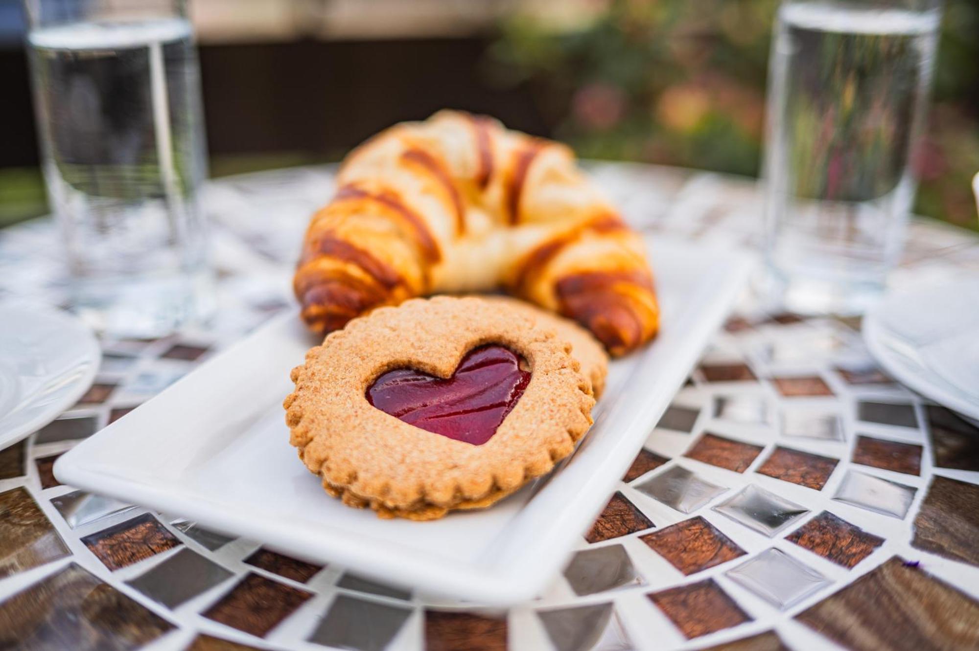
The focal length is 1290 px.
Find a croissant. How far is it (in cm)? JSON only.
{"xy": [473, 231], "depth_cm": 44.0}
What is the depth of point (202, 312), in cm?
44.3
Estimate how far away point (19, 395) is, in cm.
33.8
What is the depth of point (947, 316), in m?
0.392
